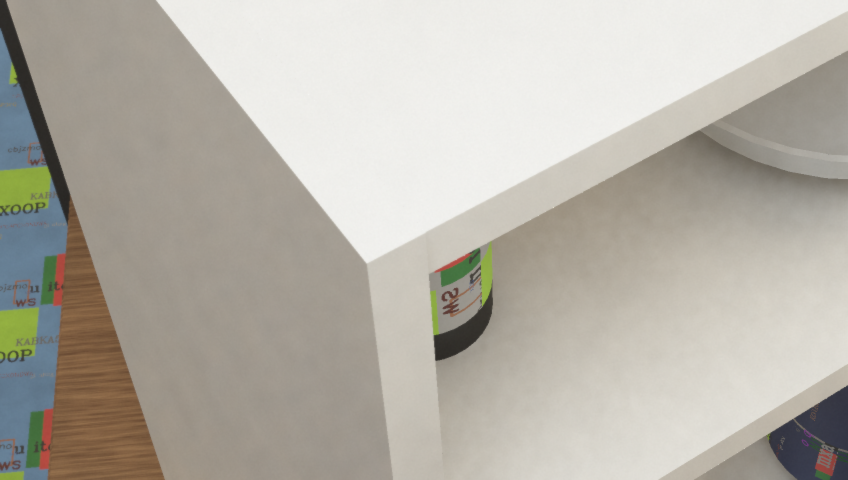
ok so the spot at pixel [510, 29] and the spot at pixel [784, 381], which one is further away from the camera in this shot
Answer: the spot at pixel [784, 381]
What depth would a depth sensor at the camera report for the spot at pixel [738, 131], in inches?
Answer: 21.8 in
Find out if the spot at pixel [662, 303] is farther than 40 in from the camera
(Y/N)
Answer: N
